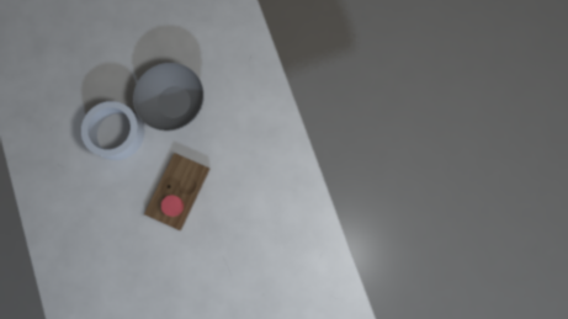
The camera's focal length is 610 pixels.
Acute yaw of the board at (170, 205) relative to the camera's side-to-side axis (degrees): 66
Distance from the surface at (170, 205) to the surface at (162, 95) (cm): 21.0
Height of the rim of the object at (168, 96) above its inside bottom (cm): 4.3
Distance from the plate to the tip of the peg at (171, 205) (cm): 2.0
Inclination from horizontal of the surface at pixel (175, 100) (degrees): 0
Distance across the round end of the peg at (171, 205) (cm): 3.5
